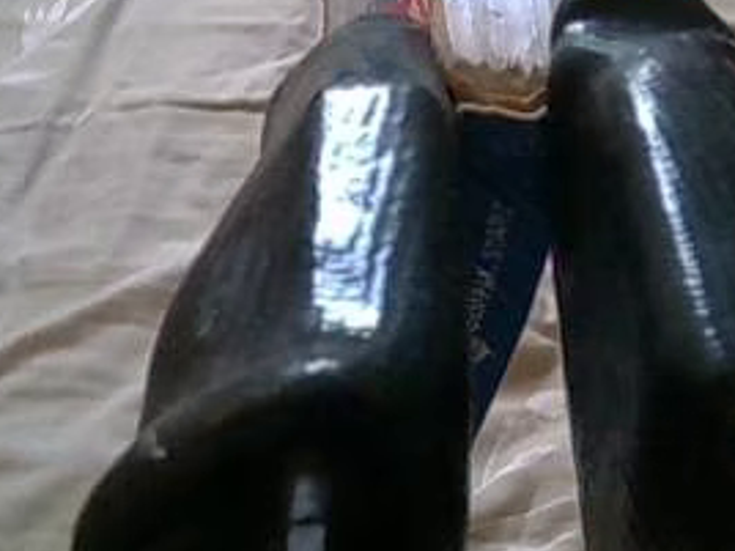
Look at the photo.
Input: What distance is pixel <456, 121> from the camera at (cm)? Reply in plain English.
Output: Pixel <456, 121> has a depth from the camera of 7.6 cm.
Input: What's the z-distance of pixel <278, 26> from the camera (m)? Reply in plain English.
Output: Pixel <278, 26> lies at roughly 0.667 m from the camera.
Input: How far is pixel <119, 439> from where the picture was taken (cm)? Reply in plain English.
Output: Pixel <119, 439> appears at a camera distance of 50.3 cm.
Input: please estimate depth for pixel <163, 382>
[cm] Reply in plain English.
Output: From the viewpoint of this photo, pixel <163, 382> is 7.9 cm away.
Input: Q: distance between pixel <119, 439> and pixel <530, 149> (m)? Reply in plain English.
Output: Measured in 3D, the distance from pixel <119, 439> to pixel <530, 149> is 0.449 m.
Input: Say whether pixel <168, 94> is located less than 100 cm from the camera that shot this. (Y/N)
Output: Y.
